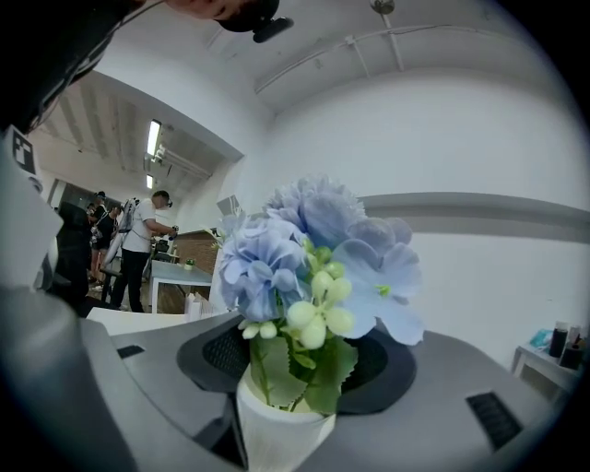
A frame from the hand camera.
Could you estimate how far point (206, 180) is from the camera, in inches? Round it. 114
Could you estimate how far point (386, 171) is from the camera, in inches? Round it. 25
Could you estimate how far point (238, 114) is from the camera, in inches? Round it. 47
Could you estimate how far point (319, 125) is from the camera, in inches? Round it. 40
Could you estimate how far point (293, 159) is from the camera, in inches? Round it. 43
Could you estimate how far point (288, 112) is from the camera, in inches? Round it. 57
